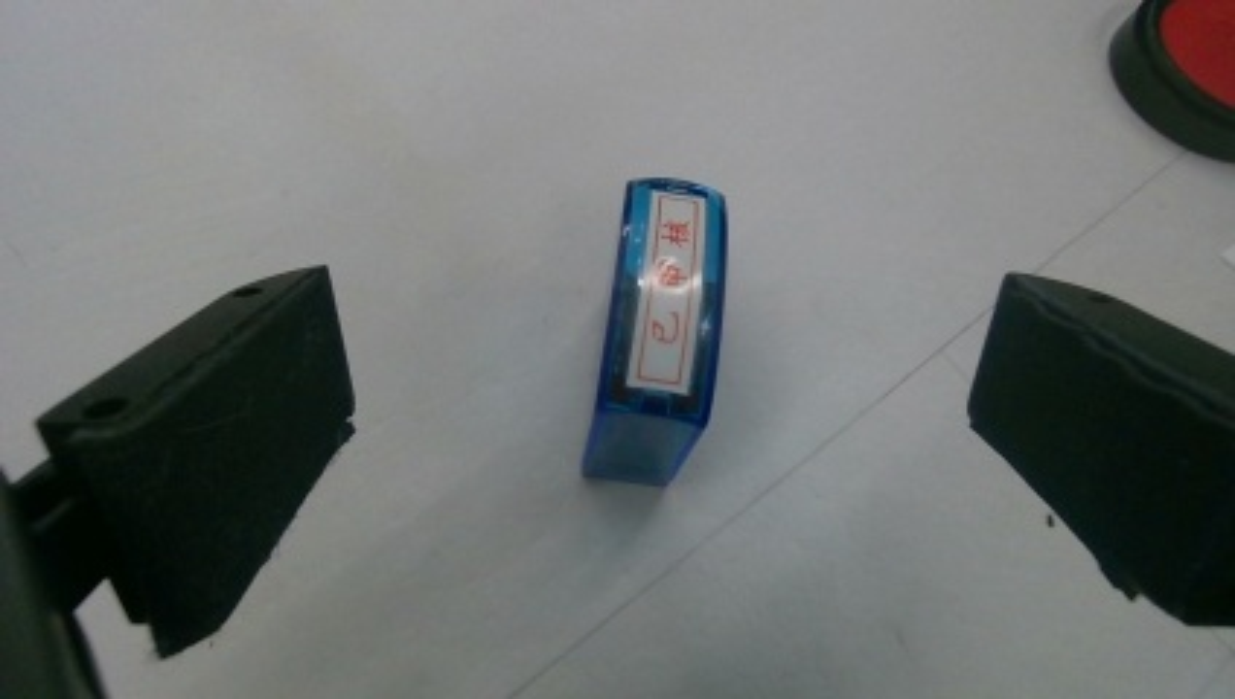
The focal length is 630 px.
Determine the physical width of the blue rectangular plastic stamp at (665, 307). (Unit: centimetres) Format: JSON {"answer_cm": 1.8}
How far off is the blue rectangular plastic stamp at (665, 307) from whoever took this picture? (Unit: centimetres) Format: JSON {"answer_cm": 10.4}
